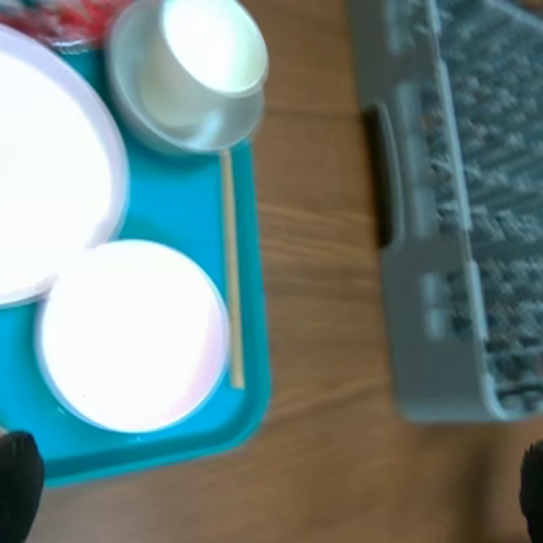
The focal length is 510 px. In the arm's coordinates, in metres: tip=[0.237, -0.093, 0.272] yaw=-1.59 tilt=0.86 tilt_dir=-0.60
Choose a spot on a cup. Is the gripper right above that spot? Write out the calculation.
Cup: pixel (205, 70)
Going straight down, the gripper lands at: (52, 414)
Gap right in the picture ≈ 0.057 m
Gap up in the picture ≈ 0.219 m
Picture right, in the arm's axes = (cos(yaw), sin(yaw)) = (cos(-1.59), sin(-1.59)) = (-0.019, -1.000)
Picture up, in the arm's axes = (-sin(yaw), cos(yaw)) = (1.000, -0.019)
Move = gap right × picture right + gap up × picture up = 0.057 × (-0.019, -1.000) + 0.219 × (1.000, -0.019) = (0.218, -0.061) m
New position = tip + move = (0.237, -0.093) + (0.218, -0.061) = (0.455, -0.154) m
Length of the move = √(0.218² + (-0.061)²) = 0.226 m
Lined up (within 0.02 m)? 0.226 ≥ 0.02, so no
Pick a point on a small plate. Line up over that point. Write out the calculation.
Small plate: pixel (231, 121)
Going straight down, the gripper lands at: (52, 414)
Gap right in the picture ≈ 0.095 m
Gap up in the picture ≈ 0.213 m
Picture right, in the arm's axes = (cos(yaw), sin(yaw)) = (cos(-1.59), sin(-1.59)) = (-0.019, -1.000)
Picture up, in the arm's axes = (-sin(yaw), cos(yaw)) = (1.000, -0.019)
Move = gap right × picture right + gap up × picture up = 0.095 × (-0.019, -1.000) + 0.213 × (1.000, -0.019) = (0.211, -0.099) m
New position = tip + move = (0.237, -0.093) + (0.211, -0.099) = (0.448, -0.192) m
Length of the move = √(0.211² + (-0.099)²) = 0.233 m
Lined up to begin with (within 0.02 m)? 0.233 ≥ 0.02, so no
